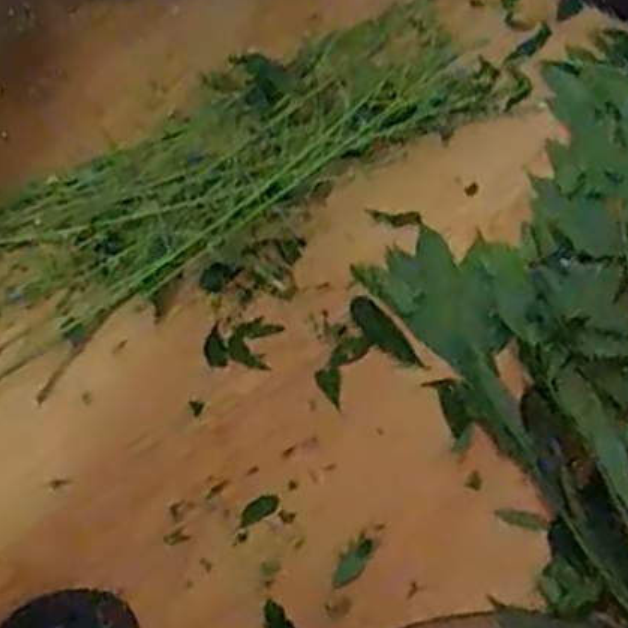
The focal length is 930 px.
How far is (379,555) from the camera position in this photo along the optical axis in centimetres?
75.3

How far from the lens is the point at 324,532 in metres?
0.766

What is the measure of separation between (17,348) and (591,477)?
1.723 feet

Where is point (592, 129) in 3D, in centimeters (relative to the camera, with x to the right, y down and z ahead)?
(29.8, -19.7, 98.6)

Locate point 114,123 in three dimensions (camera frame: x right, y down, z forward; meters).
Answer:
(-0.244, -0.233, 1.136)

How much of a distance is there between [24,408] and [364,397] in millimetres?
306

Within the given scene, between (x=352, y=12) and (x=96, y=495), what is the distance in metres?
0.677

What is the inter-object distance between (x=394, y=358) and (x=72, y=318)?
1.011 ft

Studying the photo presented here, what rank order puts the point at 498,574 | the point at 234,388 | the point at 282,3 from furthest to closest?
the point at 282,3, the point at 234,388, the point at 498,574

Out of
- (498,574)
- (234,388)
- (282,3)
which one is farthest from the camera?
(282,3)

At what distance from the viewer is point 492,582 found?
73.1 centimetres

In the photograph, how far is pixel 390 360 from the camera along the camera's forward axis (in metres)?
0.854

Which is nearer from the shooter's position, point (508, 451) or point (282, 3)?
point (508, 451)

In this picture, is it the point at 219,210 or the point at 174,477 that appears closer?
the point at 174,477

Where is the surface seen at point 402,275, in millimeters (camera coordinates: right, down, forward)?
(86, -38, 902)

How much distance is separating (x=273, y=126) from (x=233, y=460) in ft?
1.157

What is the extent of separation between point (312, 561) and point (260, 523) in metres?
0.054

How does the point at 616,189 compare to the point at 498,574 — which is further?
the point at 616,189

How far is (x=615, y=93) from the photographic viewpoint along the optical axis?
101.4 cm

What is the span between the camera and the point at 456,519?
2.502 ft

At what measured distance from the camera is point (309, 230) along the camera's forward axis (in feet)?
3.046

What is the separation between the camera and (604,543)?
72.4 centimetres

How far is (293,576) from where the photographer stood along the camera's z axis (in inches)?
29.43
